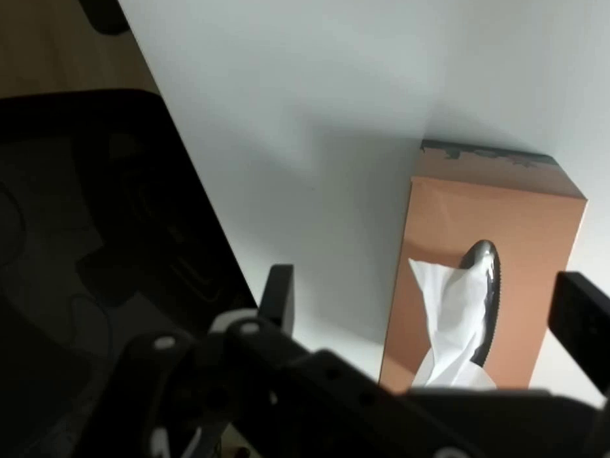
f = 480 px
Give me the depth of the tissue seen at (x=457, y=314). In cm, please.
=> 28.7 cm
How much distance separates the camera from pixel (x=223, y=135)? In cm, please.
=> 48.3 cm
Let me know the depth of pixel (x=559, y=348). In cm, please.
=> 46.6 cm
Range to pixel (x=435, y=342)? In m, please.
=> 0.266 m
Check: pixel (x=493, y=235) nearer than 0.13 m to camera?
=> no
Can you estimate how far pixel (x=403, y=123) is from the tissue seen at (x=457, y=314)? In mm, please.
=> 205 mm
